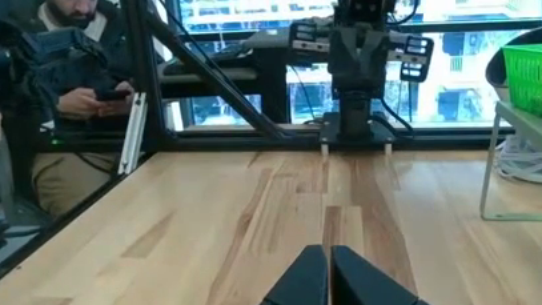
point column 47, row 137 z-depth	0.865 m.
sensor-to-point column 492, row 64 distance	0.592 m.
point-to-point distance point column 314, row 136–point column 516, row 7	3.220 m.
farther object (point column 506, row 237 | point column 232, row 61)	Point column 232, row 61.
closest between point column 8, row 169 and point column 314, row 136	Point column 314, row 136.
point column 516, row 7 depth value	3.238 m.
dist point column 506, row 237 to point column 232, row 61	0.997 m.
